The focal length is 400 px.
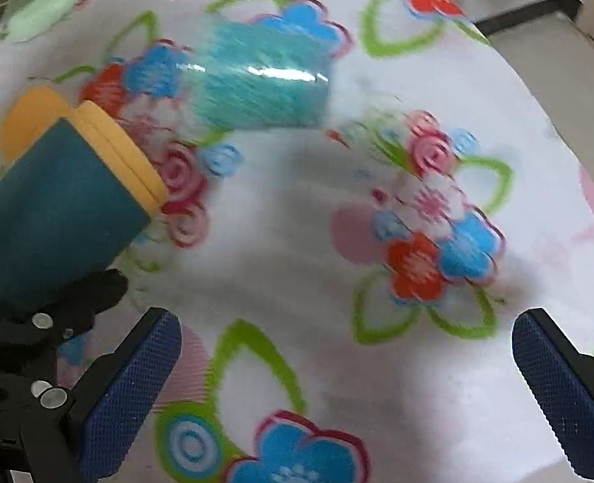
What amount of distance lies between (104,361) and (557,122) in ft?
3.91

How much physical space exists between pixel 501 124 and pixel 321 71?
11.8 cm

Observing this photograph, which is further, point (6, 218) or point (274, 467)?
point (274, 467)

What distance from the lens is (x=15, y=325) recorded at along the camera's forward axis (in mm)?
110

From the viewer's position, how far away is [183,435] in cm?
21.5

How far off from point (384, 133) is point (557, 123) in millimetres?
996

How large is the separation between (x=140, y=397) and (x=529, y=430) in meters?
0.19

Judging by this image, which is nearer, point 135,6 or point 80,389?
point 80,389

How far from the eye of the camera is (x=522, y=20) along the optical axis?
0.99 meters

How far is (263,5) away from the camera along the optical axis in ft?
0.93

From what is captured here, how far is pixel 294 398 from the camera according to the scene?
0.681ft

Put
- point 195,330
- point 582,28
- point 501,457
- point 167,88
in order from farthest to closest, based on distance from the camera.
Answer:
point 582,28 > point 167,88 > point 195,330 > point 501,457

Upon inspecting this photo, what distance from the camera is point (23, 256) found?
4.91 inches

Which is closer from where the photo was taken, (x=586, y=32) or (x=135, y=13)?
(x=135, y=13)

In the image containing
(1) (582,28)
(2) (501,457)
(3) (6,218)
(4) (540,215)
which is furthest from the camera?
(1) (582,28)

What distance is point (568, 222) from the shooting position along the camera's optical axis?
19.3 centimetres

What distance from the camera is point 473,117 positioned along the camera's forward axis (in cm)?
22.2

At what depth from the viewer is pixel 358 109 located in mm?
240

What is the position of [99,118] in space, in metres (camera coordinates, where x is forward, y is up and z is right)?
(0.136, 0.045, -0.078)

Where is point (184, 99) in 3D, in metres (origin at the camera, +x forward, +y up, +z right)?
(0.274, 0.102, -0.085)

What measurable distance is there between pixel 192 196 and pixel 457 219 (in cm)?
16.2

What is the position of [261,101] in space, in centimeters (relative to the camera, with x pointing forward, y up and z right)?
(20.6, 7.5, -2.0)

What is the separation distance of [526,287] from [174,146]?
24.0 centimetres
